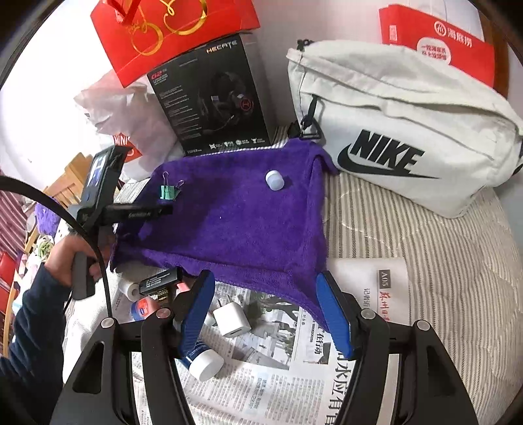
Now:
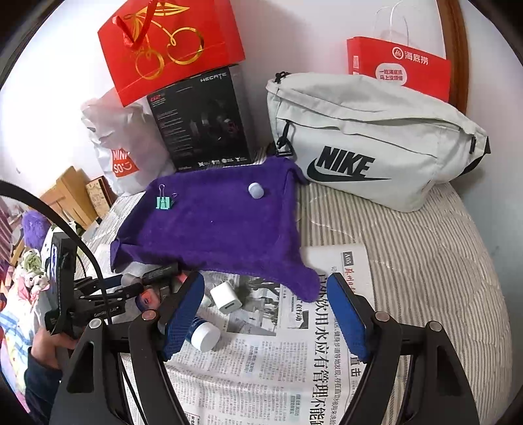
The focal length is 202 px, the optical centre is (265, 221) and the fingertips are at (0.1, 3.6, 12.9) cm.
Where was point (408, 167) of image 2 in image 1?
[461, 166]
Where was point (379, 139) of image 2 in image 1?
[430, 127]
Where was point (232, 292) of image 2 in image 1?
[240, 314]
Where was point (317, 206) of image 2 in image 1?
[348, 204]
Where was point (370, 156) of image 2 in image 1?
[418, 147]
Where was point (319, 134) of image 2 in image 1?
[355, 115]
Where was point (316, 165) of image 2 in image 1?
[350, 153]
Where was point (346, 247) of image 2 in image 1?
[384, 262]
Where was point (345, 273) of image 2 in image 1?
[379, 298]
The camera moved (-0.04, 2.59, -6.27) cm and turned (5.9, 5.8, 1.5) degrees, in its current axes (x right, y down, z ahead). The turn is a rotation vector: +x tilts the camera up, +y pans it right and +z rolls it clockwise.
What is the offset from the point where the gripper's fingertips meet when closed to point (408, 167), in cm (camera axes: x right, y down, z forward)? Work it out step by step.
Match in image 1: (461, 166)
Lens distortion: too large to triangulate
Depth ~ 22.4 cm
Right of the camera ~ 20.0 cm
Down from the camera ~ -7.7 cm
From the fingertips = (right, down, depth) - fingertips = (20.0, -7.7, 22.4) - (0.1, 3.6, 12.9) = (19.9, -11.3, 9.5) cm
Would the fingertips close on that exact spot? no
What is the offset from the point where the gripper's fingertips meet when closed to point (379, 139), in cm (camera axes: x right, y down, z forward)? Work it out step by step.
Match in image 1: (430, 127)
Lens distortion: too large to triangulate
Depth ~ 23.8 cm
Right of the camera ~ 16.3 cm
Down from the camera ~ -11.8 cm
From the fingertips = (right, down, depth) - fingertips = (16.3, -11.8, 23.8) - (0.1, 3.6, 12.9) = (16.2, -15.4, 10.9) cm
Would the fingertips close on that exact spot? no
